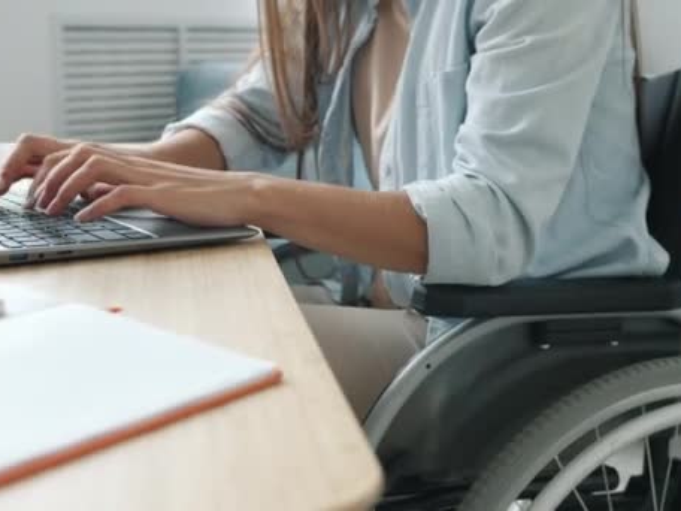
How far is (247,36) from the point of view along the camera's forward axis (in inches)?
121

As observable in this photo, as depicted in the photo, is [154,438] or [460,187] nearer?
[154,438]

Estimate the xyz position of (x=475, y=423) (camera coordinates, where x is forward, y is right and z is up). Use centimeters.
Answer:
(87, 12, -15)

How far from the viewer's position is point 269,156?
4.06 ft

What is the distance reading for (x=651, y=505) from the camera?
878mm

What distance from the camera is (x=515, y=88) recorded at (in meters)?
0.80

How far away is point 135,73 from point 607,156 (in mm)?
2219

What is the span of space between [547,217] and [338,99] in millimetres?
438

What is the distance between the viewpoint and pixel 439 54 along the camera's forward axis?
93cm

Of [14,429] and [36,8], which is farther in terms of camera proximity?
[36,8]

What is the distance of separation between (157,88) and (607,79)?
2.24m

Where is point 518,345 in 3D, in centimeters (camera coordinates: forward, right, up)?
(84, 15, -8)

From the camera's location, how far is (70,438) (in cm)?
37

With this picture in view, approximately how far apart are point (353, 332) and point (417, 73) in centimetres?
27

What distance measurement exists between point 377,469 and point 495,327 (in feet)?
1.52

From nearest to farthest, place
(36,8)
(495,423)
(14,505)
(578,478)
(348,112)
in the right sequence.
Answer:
(14,505)
(578,478)
(495,423)
(348,112)
(36,8)

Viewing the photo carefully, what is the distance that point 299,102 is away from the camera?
3.97ft

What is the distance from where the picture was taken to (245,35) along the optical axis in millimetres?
3058

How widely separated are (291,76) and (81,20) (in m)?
1.74

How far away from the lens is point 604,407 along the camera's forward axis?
0.75 m

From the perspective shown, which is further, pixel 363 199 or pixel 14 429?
pixel 363 199

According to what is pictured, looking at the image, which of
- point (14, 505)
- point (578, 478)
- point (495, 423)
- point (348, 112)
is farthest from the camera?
point (348, 112)

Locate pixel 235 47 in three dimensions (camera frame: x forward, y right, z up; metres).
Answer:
(3.05, -0.33, 0.65)
